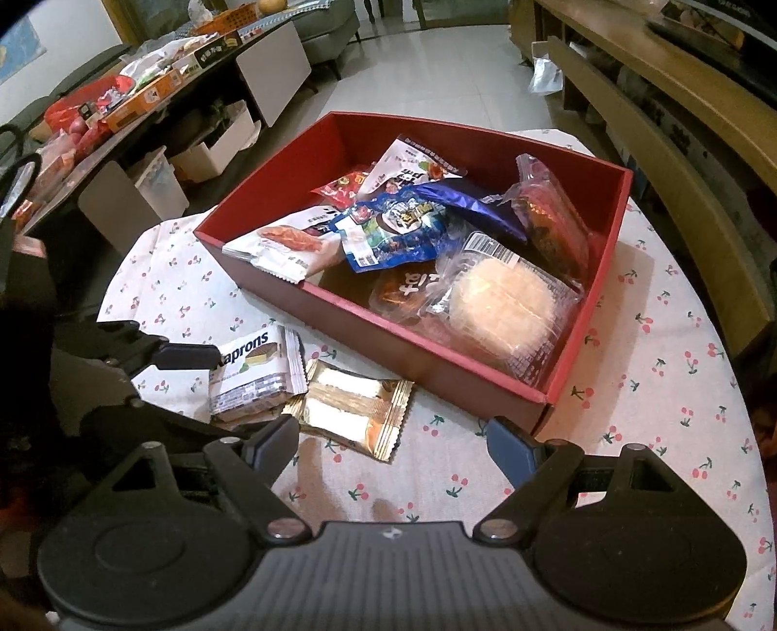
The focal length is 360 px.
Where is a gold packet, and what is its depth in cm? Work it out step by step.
Position in the image: (357, 410)
Endpoints: (336, 440), (355, 373)
Size in pixels = √((355 - 336)² + (440 - 373)²) = 70 px
Real size ≈ 4.4 cm
Depth = focal length × real size / size in pixels = 360 × 4.4 / 70 = 22.6 cm
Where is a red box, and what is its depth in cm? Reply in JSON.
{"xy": [344, 139], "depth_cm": 33.3}
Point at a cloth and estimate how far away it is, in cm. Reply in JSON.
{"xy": [651, 377], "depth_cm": 19.2}
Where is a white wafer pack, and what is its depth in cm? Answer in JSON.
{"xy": [260, 373], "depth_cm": 23.4}
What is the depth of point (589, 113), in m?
0.580
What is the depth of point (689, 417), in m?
0.172
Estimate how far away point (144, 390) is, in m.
0.273
